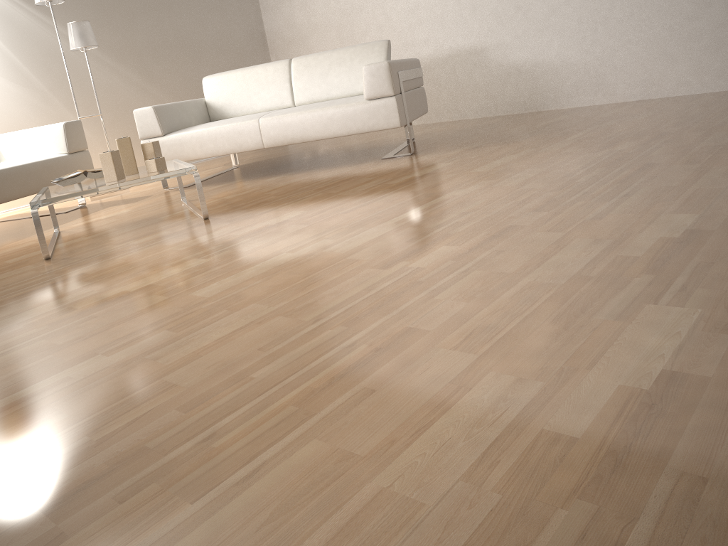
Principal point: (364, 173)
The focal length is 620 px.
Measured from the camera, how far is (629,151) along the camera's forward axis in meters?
2.62

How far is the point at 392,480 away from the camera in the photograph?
30.9 inches

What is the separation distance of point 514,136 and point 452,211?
1.72 meters

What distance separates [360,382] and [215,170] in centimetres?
415

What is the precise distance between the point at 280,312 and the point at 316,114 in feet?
7.75

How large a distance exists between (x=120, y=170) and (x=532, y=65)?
3261mm

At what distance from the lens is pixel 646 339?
3.35 feet

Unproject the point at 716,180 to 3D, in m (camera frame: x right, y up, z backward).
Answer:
(1.09, -0.02, -1.92)

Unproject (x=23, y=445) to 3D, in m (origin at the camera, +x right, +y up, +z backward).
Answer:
(-0.58, -0.46, -1.06)

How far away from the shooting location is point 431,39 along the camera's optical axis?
5.42 metres

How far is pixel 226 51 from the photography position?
640 centimetres

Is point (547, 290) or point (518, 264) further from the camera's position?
point (518, 264)

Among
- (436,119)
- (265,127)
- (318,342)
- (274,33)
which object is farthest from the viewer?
(274,33)

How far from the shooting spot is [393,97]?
359 cm

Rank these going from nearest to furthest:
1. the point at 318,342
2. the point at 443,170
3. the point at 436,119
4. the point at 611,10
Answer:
the point at 318,342
the point at 443,170
the point at 611,10
the point at 436,119

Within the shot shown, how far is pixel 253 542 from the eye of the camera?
723 mm

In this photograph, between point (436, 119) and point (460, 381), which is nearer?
point (460, 381)

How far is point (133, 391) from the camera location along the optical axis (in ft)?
3.90

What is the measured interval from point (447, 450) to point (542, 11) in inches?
172

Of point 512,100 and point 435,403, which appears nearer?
point 435,403

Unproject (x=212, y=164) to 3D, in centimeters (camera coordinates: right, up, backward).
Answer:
(-135, 8, -555)

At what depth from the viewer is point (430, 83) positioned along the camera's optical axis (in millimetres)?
5529

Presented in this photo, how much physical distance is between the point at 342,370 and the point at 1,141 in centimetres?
387
